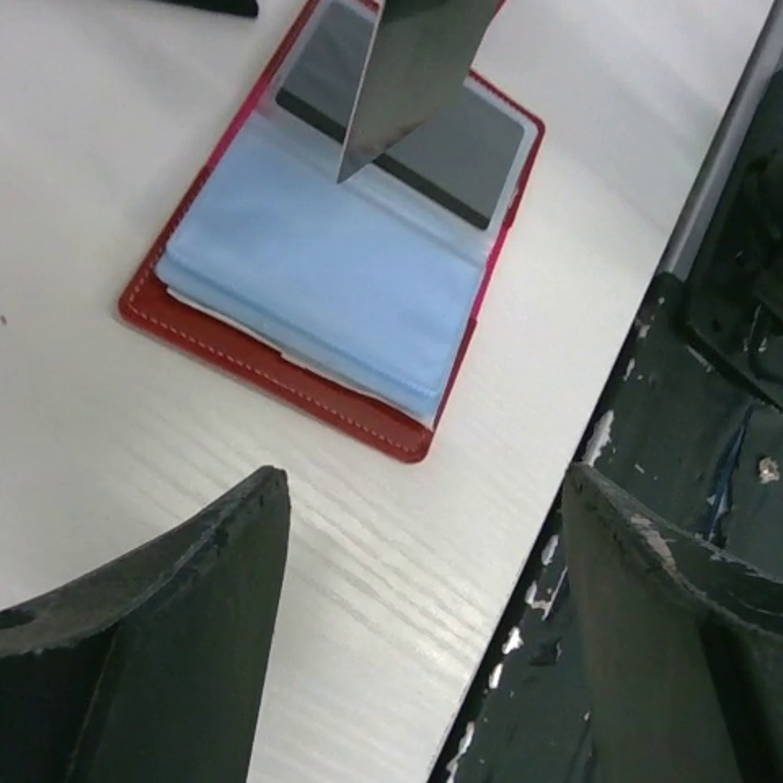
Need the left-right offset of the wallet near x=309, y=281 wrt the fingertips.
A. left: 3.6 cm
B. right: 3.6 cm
A
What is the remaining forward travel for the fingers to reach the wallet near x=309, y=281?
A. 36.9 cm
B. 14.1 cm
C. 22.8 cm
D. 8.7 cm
D
